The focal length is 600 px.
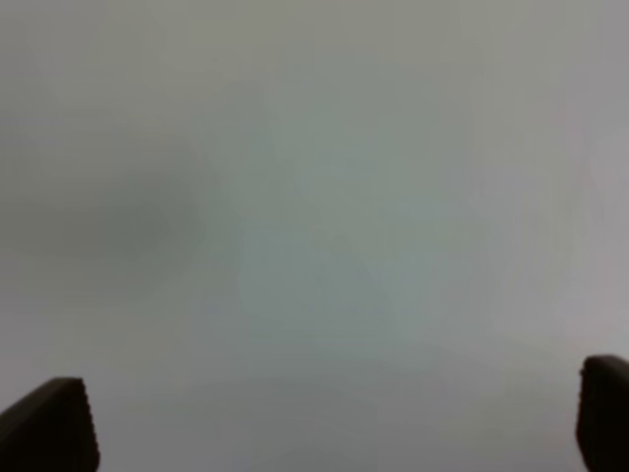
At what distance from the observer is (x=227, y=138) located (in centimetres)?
27.5

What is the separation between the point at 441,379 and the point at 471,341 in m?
0.021

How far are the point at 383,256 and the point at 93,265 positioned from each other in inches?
5.24

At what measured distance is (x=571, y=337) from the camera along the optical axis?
263mm

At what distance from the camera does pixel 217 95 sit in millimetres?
276

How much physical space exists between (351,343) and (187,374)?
0.076 m

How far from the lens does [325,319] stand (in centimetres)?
27.0

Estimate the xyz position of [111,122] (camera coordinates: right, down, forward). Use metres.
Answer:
(-0.094, -0.051, 0.279)

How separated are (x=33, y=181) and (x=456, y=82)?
0.199 metres

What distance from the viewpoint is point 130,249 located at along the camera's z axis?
276 millimetres

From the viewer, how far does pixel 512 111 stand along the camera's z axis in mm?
268

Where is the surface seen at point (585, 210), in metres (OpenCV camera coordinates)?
(0.119, -0.010, 0.265)

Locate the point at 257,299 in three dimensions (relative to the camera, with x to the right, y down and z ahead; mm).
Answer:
(-25, 30, 272)

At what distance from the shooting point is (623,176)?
26.5cm

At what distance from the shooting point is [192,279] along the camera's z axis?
27.4 cm

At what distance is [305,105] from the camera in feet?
0.897

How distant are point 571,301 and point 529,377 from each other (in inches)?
1.49

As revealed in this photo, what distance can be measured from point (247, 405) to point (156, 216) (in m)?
0.095
